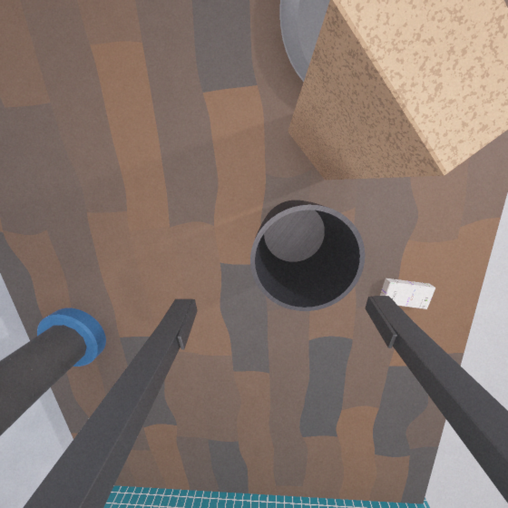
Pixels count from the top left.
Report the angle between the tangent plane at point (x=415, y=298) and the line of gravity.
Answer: Around 90°
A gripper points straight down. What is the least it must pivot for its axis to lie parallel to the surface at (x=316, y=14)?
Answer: Around 90°
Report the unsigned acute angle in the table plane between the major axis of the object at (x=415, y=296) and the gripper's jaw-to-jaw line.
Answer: Around 8°
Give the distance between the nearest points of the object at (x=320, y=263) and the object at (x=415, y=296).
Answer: Around 8.7 centimeters
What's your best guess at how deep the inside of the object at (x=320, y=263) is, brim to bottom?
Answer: Around 9.8 centimeters
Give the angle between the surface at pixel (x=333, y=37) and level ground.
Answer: Around 90°
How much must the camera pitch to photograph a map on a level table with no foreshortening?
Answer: Around 18°
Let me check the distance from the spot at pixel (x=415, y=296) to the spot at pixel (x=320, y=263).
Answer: Around 12.9 centimeters
